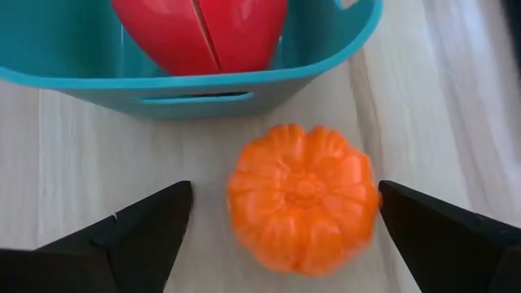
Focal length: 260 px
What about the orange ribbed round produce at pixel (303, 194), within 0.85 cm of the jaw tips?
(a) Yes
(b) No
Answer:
(b)
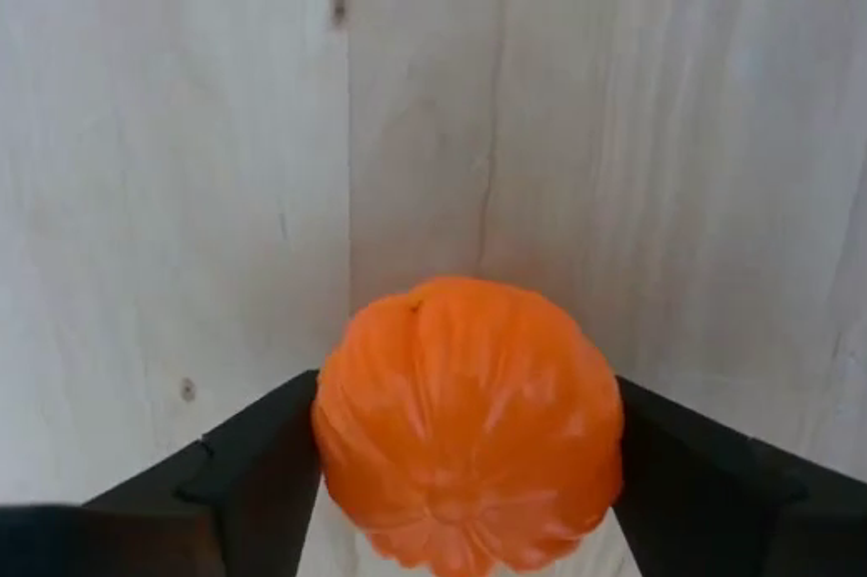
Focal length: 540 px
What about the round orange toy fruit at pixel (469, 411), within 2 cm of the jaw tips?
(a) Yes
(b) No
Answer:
(b)
